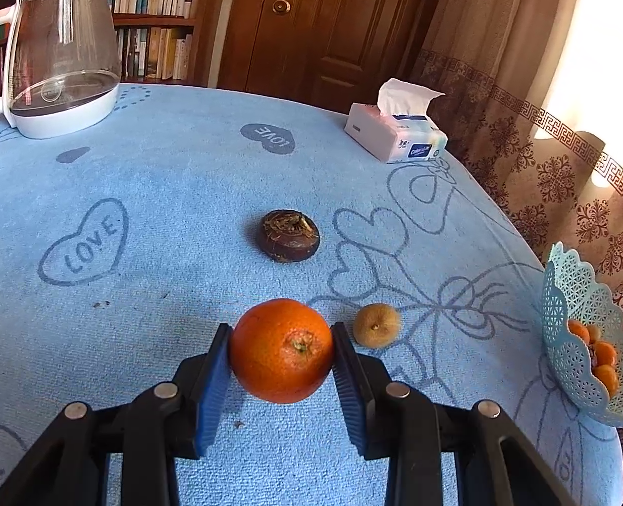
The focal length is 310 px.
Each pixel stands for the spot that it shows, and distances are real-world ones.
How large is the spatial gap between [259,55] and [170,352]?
1.32 metres

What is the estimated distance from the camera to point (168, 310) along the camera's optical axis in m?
0.16

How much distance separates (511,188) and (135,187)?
0.86 meters

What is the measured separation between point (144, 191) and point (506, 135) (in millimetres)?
993

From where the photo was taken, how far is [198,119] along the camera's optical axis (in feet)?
1.06

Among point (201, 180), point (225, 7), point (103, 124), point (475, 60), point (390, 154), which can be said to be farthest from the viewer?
point (225, 7)

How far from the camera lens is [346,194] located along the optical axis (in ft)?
0.94

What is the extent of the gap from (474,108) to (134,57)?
50.19 inches

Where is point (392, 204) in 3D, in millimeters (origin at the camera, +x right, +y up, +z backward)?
(80, 48, -299)

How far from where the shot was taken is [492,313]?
234 mm

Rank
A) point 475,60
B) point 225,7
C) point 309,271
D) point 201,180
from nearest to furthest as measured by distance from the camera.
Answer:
point 309,271, point 201,180, point 475,60, point 225,7

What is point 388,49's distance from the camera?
110.7 centimetres

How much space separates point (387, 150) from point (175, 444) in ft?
1.23

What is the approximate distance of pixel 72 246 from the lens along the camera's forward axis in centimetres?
15.8

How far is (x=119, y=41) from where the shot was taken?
2.766ft

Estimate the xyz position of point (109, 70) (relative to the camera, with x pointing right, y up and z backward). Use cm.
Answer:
(-23.0, 21.6, -25.9)

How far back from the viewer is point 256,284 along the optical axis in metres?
0.19

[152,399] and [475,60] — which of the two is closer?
[152,399]

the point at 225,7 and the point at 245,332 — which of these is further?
the point at 225,7

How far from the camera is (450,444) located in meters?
0.07

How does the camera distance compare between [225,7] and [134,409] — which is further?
[225,7]

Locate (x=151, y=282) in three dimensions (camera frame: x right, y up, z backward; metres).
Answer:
(-0.093, -0.017, -0.164)

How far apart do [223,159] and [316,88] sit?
1142 mm
